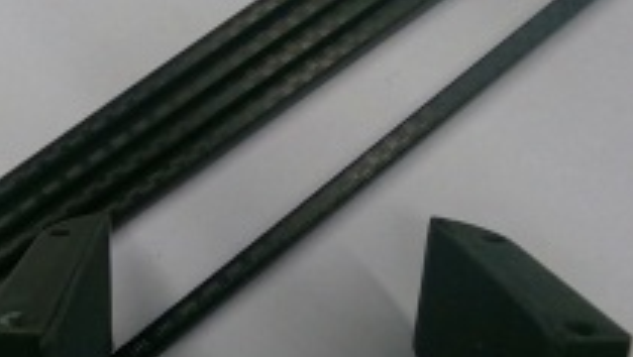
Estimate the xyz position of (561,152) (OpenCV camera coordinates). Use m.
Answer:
(0.045, -0.005, 0.134)

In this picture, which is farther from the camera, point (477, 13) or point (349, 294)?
point (477, 13)

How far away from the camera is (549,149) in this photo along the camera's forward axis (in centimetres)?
13.4

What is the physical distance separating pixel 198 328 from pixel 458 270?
0.04m

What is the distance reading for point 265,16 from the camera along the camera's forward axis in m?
0.13

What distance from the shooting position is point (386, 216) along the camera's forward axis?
0.403 feet

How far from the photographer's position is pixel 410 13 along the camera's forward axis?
140 mm

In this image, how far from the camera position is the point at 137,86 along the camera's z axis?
0.12 meters

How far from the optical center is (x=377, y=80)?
13.5cm

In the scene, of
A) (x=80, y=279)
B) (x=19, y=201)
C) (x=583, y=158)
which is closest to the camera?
(x=80, y=279)

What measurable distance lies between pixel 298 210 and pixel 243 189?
1.1cm

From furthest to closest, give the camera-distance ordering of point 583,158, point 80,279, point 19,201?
point 583,158 → point 19,201 → point 80,279

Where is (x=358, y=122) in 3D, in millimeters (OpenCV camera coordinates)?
(8, -11, 130)

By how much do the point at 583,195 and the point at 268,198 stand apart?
0.191 feet

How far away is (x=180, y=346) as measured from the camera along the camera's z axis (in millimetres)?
107

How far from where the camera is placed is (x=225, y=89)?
12.7 centimetres

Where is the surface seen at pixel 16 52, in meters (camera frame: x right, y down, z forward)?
(-0.060, -0.025, 0.125)

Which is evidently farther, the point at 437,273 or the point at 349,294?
the point at 349,294

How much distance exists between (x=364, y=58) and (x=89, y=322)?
0.268 ft

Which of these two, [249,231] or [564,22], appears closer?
[249,231]

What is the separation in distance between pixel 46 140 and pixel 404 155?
67mm

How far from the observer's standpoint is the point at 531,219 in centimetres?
12.7

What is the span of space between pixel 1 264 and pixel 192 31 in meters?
0.06
